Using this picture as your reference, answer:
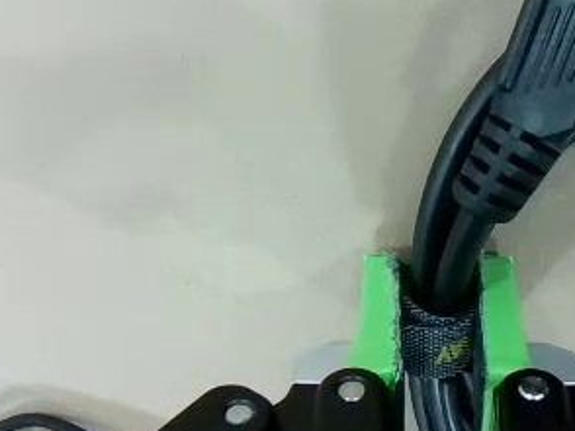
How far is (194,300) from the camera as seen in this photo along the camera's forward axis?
0.174m

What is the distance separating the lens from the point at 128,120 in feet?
0.507

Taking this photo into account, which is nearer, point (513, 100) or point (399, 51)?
point (513, 100)

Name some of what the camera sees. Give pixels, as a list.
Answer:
- tie (435, 335)

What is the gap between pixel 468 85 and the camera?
13.3 cm

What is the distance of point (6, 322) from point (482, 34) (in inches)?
6.02

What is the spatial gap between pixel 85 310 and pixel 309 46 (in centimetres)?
9.7

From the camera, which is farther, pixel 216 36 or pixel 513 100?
pixel 216 36

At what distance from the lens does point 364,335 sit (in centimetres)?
11.9

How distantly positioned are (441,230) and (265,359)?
0.219ft

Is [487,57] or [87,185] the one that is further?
[87,185]

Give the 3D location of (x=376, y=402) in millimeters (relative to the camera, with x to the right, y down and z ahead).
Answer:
(12, 27, 100)

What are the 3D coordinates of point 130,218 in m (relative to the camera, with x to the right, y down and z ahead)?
(-0.038, 0.001, 0.167)

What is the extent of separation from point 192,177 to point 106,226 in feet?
0.094

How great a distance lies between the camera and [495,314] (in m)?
0.122

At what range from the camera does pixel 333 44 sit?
0.136 m

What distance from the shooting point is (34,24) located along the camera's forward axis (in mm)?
149

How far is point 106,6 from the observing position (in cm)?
14.3
